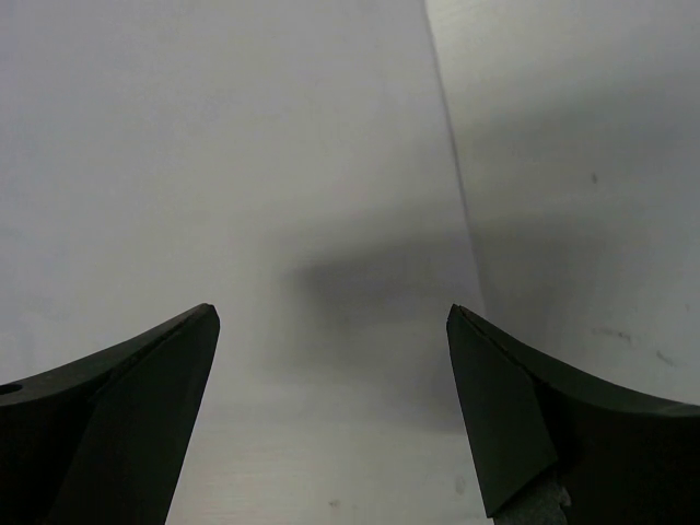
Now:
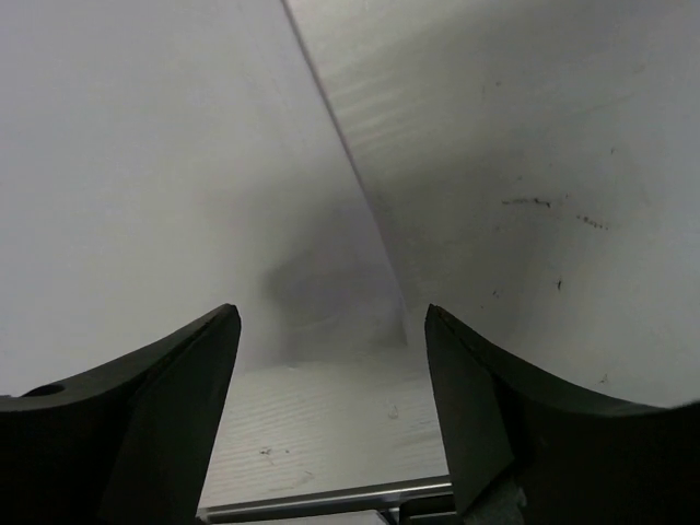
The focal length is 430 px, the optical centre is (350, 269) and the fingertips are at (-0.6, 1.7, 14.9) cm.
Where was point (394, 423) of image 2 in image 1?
[459, 499]
